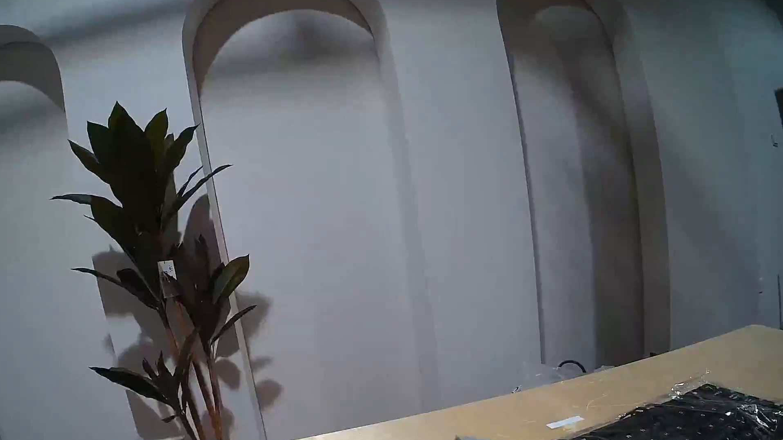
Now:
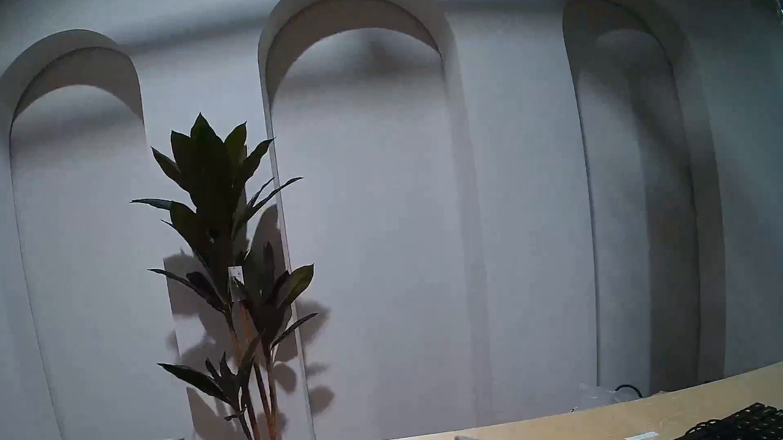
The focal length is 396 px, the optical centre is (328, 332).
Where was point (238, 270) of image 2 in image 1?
[169, 265]
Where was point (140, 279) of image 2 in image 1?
[70, 280]
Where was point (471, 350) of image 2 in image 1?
[416, 335]
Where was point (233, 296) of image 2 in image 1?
[166, 292]
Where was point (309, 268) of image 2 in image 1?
[245, 259]
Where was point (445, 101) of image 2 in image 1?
[379, 84]
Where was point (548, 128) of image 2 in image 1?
[482, 108]
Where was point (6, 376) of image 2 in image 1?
out of view
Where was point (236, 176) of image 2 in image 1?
[161, 166]
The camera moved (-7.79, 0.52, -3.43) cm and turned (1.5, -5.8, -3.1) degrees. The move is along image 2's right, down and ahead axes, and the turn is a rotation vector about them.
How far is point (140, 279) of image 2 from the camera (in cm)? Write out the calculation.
In image 1: (70, 280)
Lens distortion: too large to triangulate
Depth by eye ≈ 184.2 cm
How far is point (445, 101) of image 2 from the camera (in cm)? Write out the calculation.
In image 1: (379, 84)
Lens distortion: too large to triangulate
Depth by eye ≈ 172.0 cm
